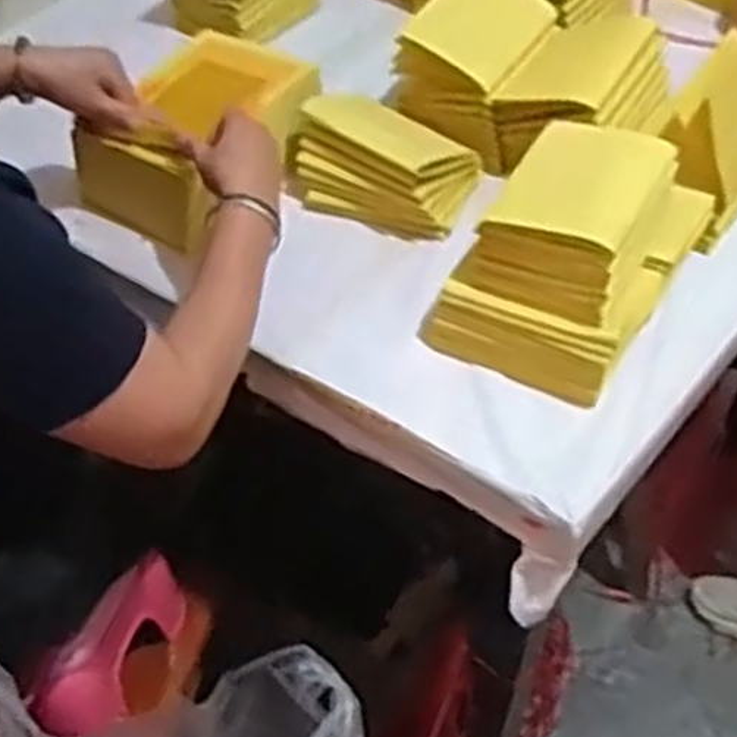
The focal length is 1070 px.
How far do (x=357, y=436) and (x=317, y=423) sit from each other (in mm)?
45

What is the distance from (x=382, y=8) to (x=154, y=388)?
0.803m

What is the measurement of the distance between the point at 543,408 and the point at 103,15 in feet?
2.878

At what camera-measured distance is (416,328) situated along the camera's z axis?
1.032 meters

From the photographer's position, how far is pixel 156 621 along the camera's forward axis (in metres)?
1.179

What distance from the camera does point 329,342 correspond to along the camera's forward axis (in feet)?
3.307

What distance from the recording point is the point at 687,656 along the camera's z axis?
1.660 m

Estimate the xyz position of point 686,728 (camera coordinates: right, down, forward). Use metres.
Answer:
(0.459, 0.526, 1.575)

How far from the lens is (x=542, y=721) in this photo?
52.92 inches

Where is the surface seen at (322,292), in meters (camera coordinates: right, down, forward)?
(-0.047, -0.073, 1.052)

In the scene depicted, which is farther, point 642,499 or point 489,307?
point 642,499

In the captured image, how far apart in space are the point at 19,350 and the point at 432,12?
580 millimetres

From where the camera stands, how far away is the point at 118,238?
1.050m

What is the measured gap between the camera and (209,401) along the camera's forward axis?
2.693 feet

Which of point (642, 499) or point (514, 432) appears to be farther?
point (642, 499)

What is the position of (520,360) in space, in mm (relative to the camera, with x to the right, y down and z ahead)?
(128, -5, 939)

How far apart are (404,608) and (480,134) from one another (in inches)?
22.92

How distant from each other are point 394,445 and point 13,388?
1.102 ft

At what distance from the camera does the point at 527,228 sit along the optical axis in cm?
90.6

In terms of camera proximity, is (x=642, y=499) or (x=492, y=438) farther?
(x=642, y=499)

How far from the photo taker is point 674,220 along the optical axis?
3.199 feet
